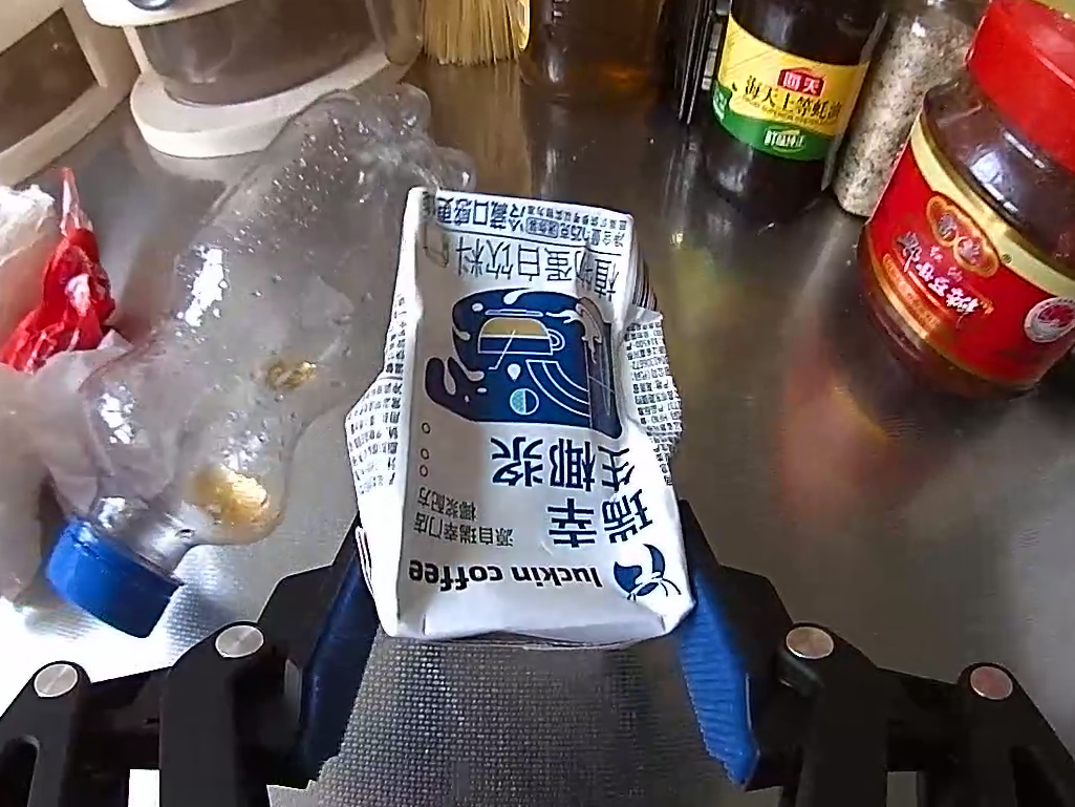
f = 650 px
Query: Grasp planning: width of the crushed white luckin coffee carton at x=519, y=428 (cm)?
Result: 5.0 cm.
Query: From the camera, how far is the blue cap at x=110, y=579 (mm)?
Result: 112 mm.
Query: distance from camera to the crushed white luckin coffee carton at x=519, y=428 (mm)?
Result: 105 mm.
